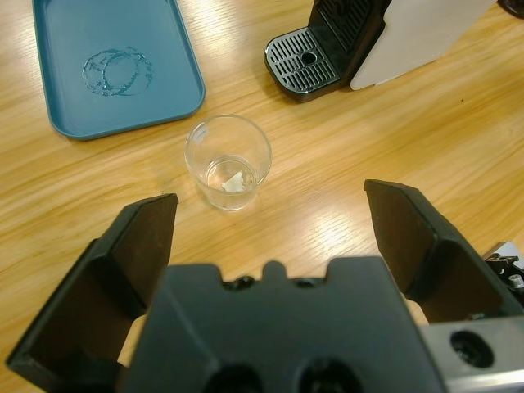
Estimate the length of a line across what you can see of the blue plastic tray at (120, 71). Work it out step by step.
Actual size ~ 17.1 cm
Edges: (41, 72), (191, 50)
Size in the image = sqrt((191 - 41)**2 + (72 - 50)**2) = 152 px
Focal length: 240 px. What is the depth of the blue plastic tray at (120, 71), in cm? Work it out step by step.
Depth = focal length * actual size / size in the image = 240 * 17.1 / 152 = 27.0 cm
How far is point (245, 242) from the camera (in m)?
0.271
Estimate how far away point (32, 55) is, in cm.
27.6
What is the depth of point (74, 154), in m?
0.262
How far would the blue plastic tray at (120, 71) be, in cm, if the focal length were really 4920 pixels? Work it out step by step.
Depth = focal length * actual size / size in the image = 4920 * 17.1 / 152 = 553.5 cm
